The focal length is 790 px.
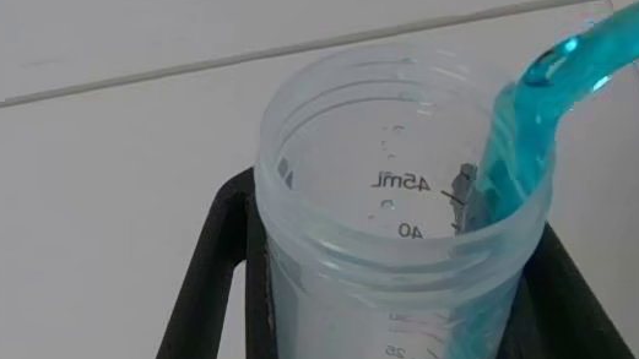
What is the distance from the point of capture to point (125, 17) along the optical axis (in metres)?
0.442

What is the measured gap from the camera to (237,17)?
43.5cm

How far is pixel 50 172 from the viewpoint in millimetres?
408

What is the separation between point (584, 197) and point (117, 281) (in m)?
0.225

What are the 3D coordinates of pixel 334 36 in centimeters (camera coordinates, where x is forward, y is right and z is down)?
(42.6, 0.8, -7.6)

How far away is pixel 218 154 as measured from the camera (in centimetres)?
40.1

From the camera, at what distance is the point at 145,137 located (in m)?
0.411

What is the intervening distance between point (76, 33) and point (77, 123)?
0.181 ft

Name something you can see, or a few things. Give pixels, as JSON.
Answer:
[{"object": "clear test tube", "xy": [393, 278]}]

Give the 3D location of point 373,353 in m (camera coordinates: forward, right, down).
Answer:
(0.099, 0.007, 0.022)

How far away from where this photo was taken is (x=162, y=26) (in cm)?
43.8

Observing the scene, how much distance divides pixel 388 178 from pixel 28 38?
0.372m

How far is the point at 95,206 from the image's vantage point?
39.7cm

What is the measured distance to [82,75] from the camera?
42.8cm
